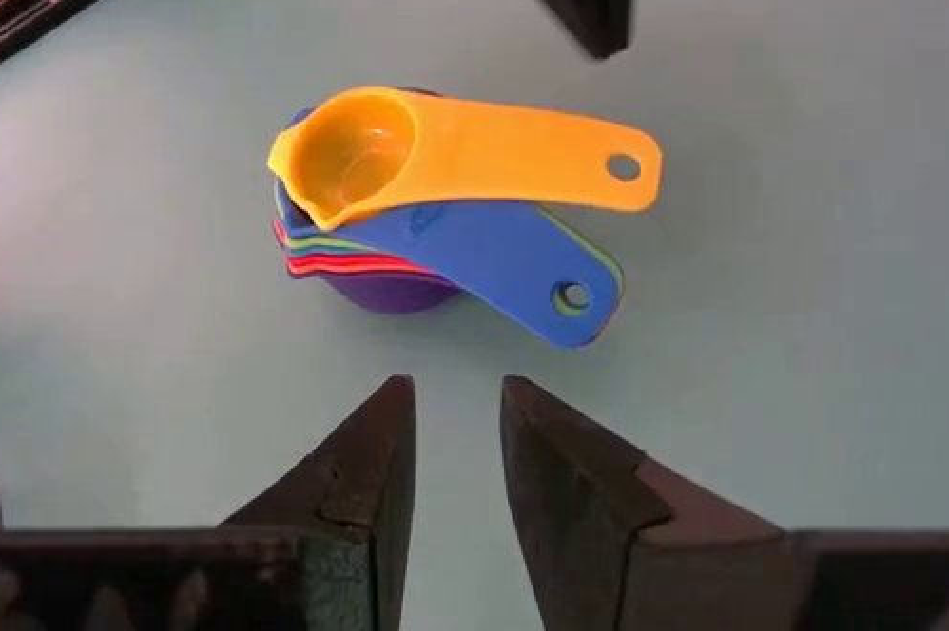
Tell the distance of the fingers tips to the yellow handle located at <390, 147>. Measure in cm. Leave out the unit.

12.7

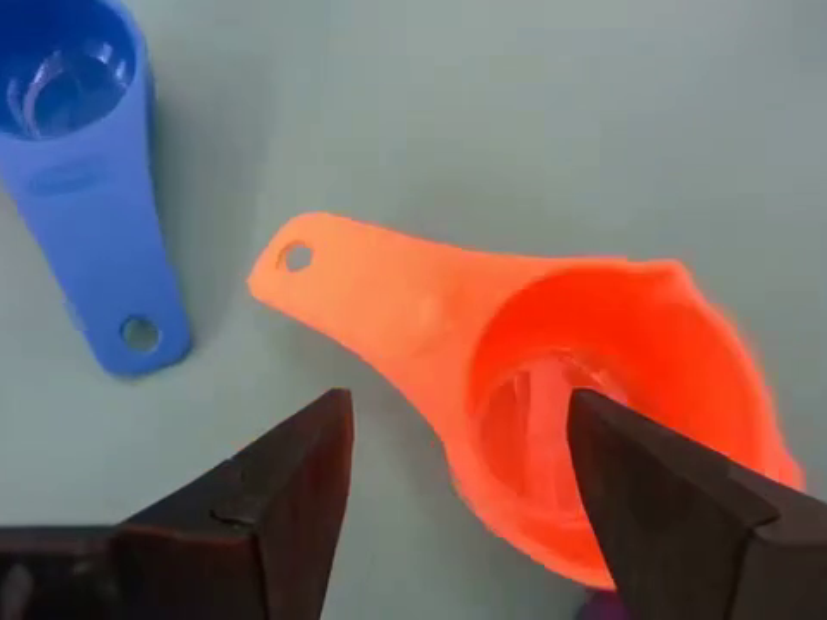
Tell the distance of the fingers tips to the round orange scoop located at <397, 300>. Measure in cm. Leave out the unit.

3.8

